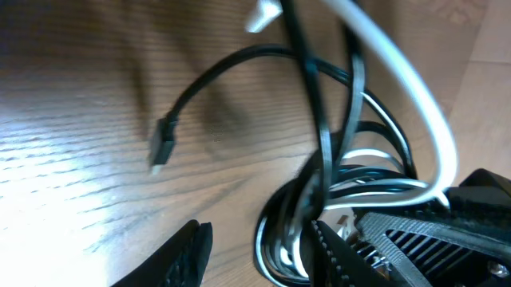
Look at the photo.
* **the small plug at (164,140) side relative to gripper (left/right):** Left
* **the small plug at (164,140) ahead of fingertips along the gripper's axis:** 0.077 metres
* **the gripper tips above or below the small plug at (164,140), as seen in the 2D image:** Below
